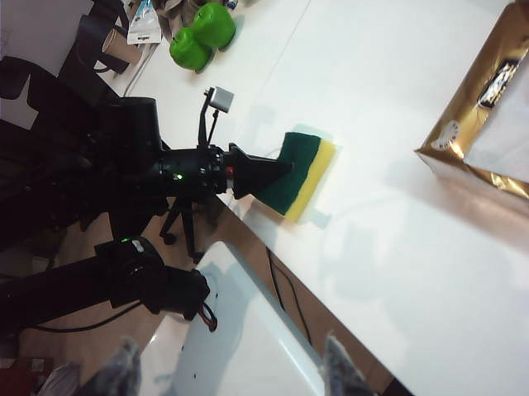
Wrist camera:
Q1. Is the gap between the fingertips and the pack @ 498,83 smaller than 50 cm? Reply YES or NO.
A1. YES.

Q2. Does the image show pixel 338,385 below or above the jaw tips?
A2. Below.

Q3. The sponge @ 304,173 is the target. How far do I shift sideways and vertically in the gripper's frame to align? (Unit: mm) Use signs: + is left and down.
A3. -45, 134

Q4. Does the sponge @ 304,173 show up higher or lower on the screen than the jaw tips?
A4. Higher.

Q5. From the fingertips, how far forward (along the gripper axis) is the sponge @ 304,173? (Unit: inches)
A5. 13.6

